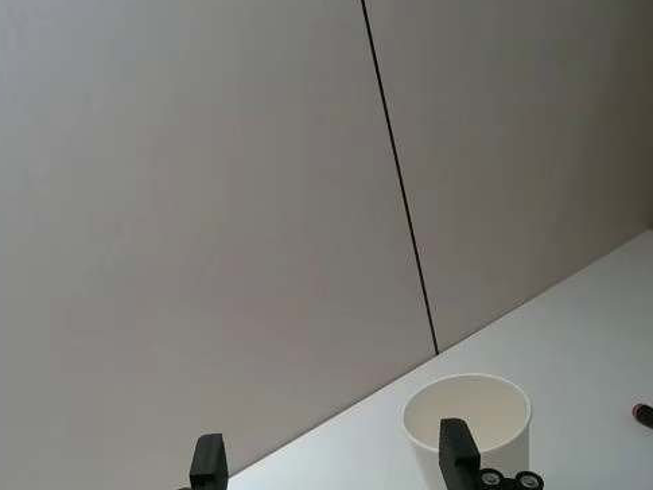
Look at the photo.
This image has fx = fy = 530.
The distance separating the surface at (486, 310) and the surface at (621, 197) is roughly 279 mm.
The camera depth at the surface at (397, 307) is 584 mm.
Between the surface at (392, 272) and the surface at (397, 307), the distance is 41 mm.
Along the camera's viewing axis, the surface at (58, 123) is 390 mm out.
The vector from the surface at (190, 296) to the surface at (58, 123) has a length of 173 mm.
